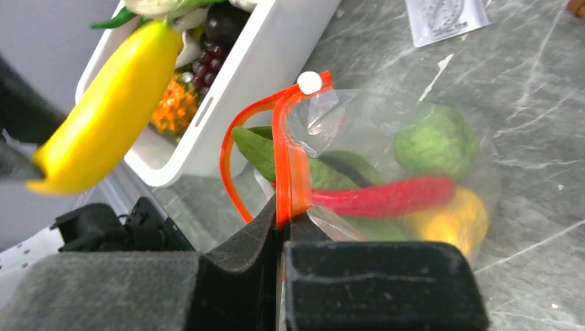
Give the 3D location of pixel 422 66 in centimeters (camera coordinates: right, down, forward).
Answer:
(16.2, -12.4, 36.9)

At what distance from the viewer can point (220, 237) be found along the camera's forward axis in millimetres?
469

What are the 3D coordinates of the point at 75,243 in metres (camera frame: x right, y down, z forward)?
(-0.281, 0.101, 0.392)

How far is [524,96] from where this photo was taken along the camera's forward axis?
1.014 ft

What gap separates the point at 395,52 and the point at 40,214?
2.547 feet

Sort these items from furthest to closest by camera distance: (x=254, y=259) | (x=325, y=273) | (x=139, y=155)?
(x=139, y=155)
(x=254, y=259)
(x=325, y=273)

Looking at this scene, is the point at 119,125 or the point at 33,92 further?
the point at 33,92

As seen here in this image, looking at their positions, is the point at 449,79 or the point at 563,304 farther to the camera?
the point at 449,79

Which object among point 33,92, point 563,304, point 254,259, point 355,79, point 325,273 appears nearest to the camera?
point 325,273

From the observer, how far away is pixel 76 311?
0.030 metres

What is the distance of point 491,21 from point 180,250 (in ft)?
1.771

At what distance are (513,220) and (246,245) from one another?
0.312 m

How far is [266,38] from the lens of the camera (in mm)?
341

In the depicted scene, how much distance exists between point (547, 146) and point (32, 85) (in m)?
0.761

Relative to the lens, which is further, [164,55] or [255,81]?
[255,81]

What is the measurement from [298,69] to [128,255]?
436 mm

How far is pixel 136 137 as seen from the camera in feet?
0.619

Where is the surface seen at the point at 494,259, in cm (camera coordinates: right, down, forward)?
(20.1, 9.3, 29.3)

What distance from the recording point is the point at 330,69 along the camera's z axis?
1.425 ft

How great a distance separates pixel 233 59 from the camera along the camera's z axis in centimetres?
32.4

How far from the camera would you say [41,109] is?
0.652 feet

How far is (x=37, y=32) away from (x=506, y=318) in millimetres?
757

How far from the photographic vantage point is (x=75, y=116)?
16.7 cm
